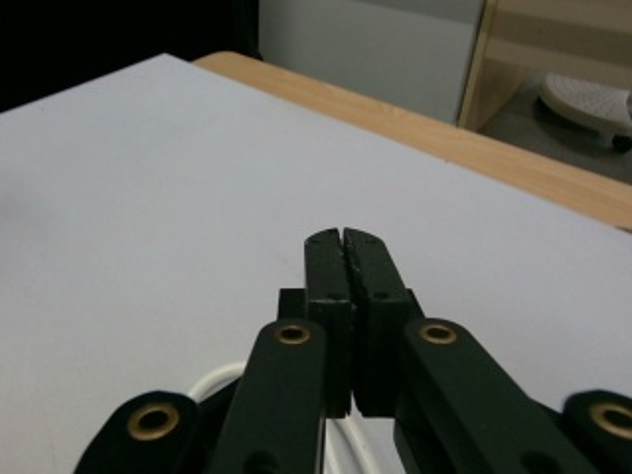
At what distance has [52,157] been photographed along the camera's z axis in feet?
1.251

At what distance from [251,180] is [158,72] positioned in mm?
268

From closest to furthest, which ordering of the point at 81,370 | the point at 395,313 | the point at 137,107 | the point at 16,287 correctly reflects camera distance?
the point at 395,313 < the point at 81,370 < the point at 16,287 < the point at 137,107

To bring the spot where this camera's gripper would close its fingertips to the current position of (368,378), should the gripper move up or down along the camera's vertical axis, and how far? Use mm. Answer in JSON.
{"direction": "down", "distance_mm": 19}

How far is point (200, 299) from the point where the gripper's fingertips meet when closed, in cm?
16.9

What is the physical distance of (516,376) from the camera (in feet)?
0.732

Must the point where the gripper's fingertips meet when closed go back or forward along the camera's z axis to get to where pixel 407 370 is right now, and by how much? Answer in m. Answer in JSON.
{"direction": "back", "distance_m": 0.043}

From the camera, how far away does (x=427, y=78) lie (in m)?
1.416

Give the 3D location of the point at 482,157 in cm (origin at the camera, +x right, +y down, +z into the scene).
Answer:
(15.7, -7.5, 40.8)

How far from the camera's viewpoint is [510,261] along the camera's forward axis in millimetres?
283

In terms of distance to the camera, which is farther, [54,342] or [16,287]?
[16,287]

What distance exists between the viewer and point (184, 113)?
0.438 metres

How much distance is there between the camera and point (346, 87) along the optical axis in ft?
5.278

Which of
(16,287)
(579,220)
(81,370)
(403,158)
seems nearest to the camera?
(81,370)

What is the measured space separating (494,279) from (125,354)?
0.733 feet

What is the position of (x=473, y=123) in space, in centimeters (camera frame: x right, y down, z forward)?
(55.1, -39.9, 152.0)

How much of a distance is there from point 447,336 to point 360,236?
0.126ft

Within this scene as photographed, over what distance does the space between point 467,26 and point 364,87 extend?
409mm

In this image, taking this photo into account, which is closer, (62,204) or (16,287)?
(16,287)

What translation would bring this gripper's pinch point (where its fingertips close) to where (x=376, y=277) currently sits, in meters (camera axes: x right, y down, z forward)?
(0.006, 0.001, -0.028)

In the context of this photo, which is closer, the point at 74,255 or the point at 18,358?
the point at 18,358

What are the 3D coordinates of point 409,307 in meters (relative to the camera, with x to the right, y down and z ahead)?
(0.017, 0.013, 0.077)

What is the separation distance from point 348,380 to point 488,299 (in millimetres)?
206

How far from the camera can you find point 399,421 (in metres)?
0.075

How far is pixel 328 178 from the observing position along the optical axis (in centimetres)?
35.2

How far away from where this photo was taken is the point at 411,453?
70 mm

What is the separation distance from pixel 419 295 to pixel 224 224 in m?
0.146
